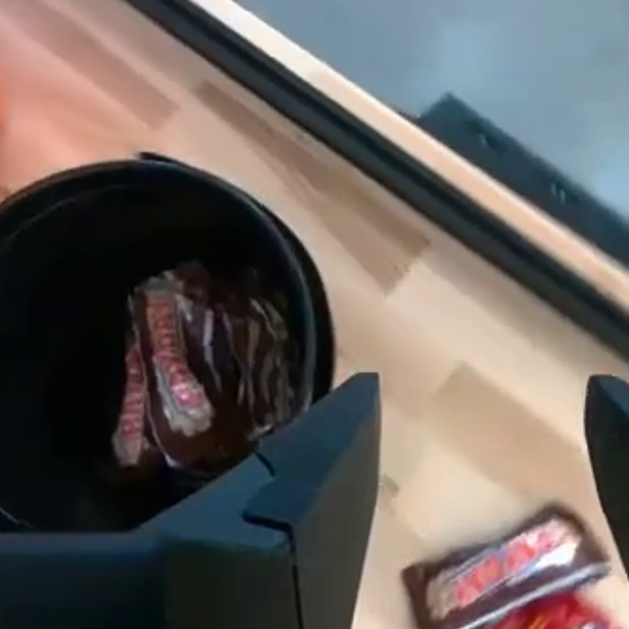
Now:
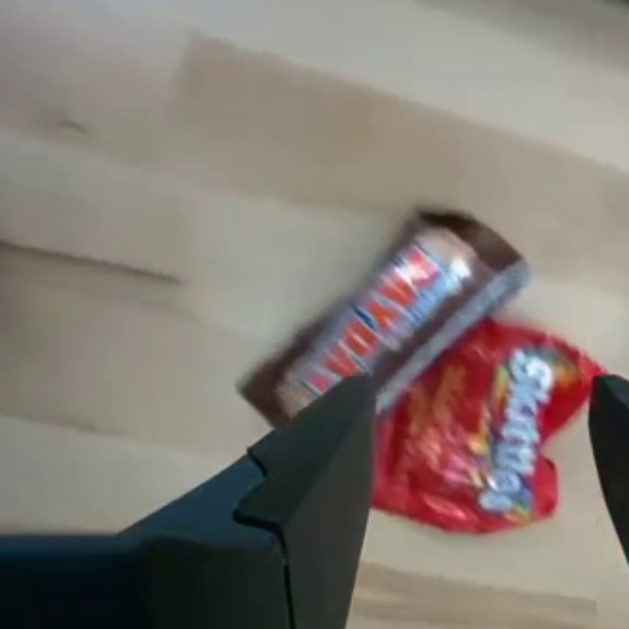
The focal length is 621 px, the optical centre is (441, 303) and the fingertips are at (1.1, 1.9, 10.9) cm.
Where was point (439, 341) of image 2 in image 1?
[538, 592]
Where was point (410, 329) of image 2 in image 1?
[521, 576]
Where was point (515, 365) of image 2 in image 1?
out of view
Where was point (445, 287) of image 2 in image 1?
[553, 558]
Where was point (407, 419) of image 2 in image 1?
out of view
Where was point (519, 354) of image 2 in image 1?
[588, 628]
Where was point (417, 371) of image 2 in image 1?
[519, 606]
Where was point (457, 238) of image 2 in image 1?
[570, 530]
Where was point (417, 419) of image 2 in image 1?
out of view
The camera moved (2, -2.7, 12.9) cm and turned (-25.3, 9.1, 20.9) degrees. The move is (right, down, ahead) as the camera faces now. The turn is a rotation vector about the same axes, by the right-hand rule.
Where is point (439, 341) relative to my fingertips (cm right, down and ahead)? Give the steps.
Same point in image 1: (538, 592)
Lens distortion: small
With the camera's turn undone = (538, 592) rotated by (25.3, -9.1, -20.9) degrees = (475, 272)
Parallax in y = 272 − 341 = -69 px
Pixels from centre = 272 − 303 = -31 px
Depth = (focal length × move down − pixels from centre × move ahead) / parallax = (621 × (-2.7) − (-31) × 12.9) / (-69) = (-1676.7 − (-399.9)) / (-69) = -1276.8 / (-69) = 18.5 cm
Right of the camera = (x − centre x) × depth / focal length = (439 − 441) × 18.5 / 621 = -0.1 cm
Down from the camera = (y − centre y) × depth / focal length = (341 − 303) × 18.5 / 621 = 1.1 cm
From the fingertips = (right, down, depth) − fingertips = (-0.1, 1.1, 18.5) − (1.1, 1.9, 10.9) = (-1.2, -0.8, 7.6) cm
Between the fingers? no
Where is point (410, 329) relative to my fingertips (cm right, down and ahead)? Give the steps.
Same point in image 1: (521, 576)
Lens distortion: small
With the camera's turn undone = (521, 576) rotated by (25.3, -9.1, -20.9) degrees = (456, 265)
Parallax in y = 265 − 329 = -64 px
Pixels from centre = 265 − 303 = -38 px
Depth = (focal length × move down − pixels from centre × move ahead) / parallax = (621 × (-2.7) − (-38) × 12.9) / (-64) = (-1676.7 − (-490.2)) / (-64) = -1186.5 / (-64) = 18.5 cm
Right of the camera = (x − centre x) × depth / focal length = (410 − 441) × 18.5 / 621 = -0.9 cm
Down from the camera = (y − centre y) × depth / focal length = (329 − 303) × 18.5 / 621 = 0.8 cm
From the fingertips = (right, down, depth) − fingertips = (-0.9, 0.8, 18.5) − (1.1, 1.9, 10.9) = (-2.0, -1.1, 7.6) cm
Between the fingers? no
